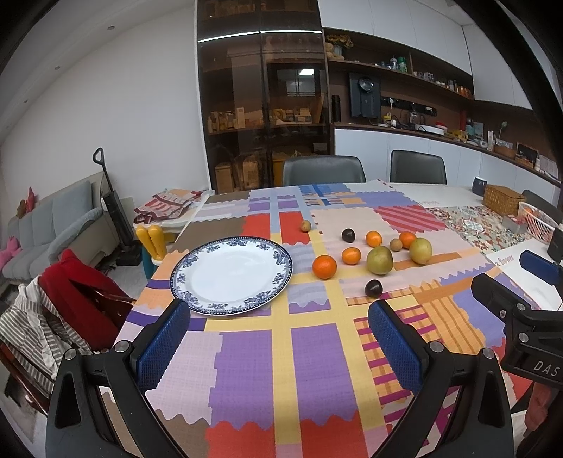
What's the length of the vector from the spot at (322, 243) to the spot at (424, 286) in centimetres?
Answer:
22.3 cm
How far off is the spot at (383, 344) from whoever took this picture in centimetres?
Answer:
8.6 cm
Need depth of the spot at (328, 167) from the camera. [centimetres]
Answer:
86.9 cm
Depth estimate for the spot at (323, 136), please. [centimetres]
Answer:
137.0 cm
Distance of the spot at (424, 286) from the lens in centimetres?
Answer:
30.1 cm
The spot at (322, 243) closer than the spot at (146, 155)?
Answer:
yes
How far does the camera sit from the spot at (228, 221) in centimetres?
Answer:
58.0 cm
